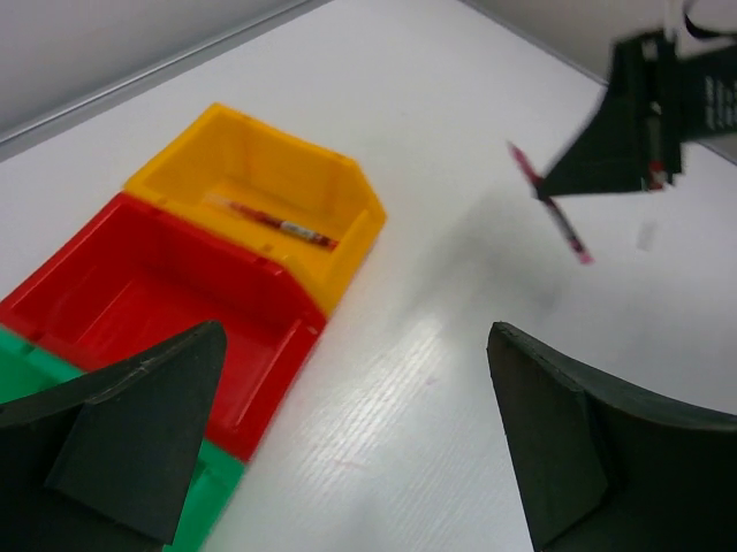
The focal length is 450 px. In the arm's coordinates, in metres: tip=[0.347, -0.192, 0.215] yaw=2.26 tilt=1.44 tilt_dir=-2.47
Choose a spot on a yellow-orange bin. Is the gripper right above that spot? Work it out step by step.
Yellow-orange bin: pixel (228, 160)
Spot straight below the gripper: (326, 455)
Gap right in the picture ≈ -0.107 m
Gap up in the picture ≈ 0.259 m
Picture right, in the arm's axes = (cos(yaw), sin(yaw)) = (cos(2.26), sin(2.26)) = (-0.636, 0.772)
Picture up, in the arm's axes = (-sin(yaw), cos(yaw)) = (-0.772, -0.636)
Move = gap right · picture right + gap up · picture up = -0.107 · (-0.636, 0.772) + 0.259 · (-0.772, -0.636) = (-0.132, -0.247) m
New position = tip + move = (0.347, -0.192) + (-0.132, -0.247) = (0.215, -0.439) m
Length of the move = √((-0.132)² + (-0.247)²) = 0.280 m
Lined up (within 0.02 m)? 0.280 ≥ 0.02, so no
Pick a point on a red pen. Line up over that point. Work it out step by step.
Red pen: pixel (556, 209)
Spot straight below the gripper: (326, 455)
Gap right in the picture ≈ 0.180 m
Gap up in the picture ≈ 0.182 m
Picture right, in the arm's axes = (cos(yaw), sin(yaw)) = (cos(2.26), sin(2.26)) = (-0.636, 0.772)
Picture up, in the arm's axes = (-sin(yaw), cos(yaw)) = (-0.772, -0.636)
Move = gap right · picture right + gap up · picture up = 0.180 · (-0.636, 0.772) + 0.182 · (-0.772, -0.636) = (-0.255, 0.023) m
New position = tip + move = (0.347, -0.192) + (-0.255, 0.023) = (0.092, -0.169) m
Length of the move = √((-0.255)² + 0.023²) = 0.256 m
Lined up to begin with (within 0.02 m)? 0.256 ≥ 0.02, so no
